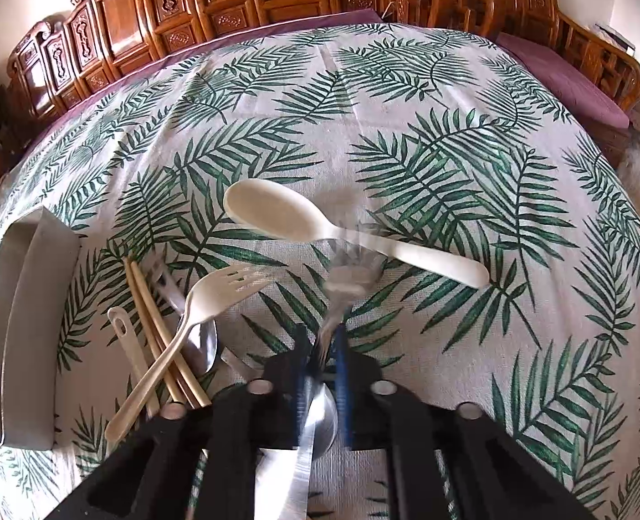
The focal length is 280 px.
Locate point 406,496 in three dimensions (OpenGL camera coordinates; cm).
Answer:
(1.8, -4.8, -4.0)

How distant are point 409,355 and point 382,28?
46.0cm

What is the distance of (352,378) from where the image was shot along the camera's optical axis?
8.5 cm

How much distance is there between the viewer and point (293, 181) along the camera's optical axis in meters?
0.18

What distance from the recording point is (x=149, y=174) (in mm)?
210

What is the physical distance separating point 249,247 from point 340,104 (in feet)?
0.51

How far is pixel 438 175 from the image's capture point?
174 mm

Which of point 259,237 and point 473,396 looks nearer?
point 473,396

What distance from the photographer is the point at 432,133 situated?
194 millimetres

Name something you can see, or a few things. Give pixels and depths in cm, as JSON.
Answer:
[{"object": "cream spoon", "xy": [304, 223], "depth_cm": 15.8}, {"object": "cream fork", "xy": [194, 316], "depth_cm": 12.4}, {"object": "metal fork", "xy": [342, 284], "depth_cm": 14.5}, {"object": "metal spoon", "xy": [203, 348], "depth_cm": 13.2}, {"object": "palm-leaf cloth", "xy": [460, 162], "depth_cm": 17.6}]

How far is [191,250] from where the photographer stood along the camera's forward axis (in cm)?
16.8

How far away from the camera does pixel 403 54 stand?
0.28 metres

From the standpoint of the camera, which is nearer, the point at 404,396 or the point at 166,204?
the point at 404,396

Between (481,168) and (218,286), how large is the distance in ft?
0.63

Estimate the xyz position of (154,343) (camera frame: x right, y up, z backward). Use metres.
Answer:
(-0.097, -0.048, -0.138)

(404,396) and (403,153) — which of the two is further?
(403,153)

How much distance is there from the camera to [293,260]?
156 millimetres

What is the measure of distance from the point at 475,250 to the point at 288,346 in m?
0.12
